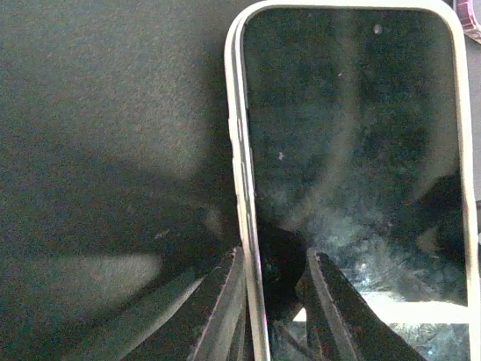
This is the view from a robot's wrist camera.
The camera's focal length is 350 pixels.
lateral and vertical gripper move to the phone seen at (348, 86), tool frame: 21mm to the right and 45mm up
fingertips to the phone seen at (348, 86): 57mm
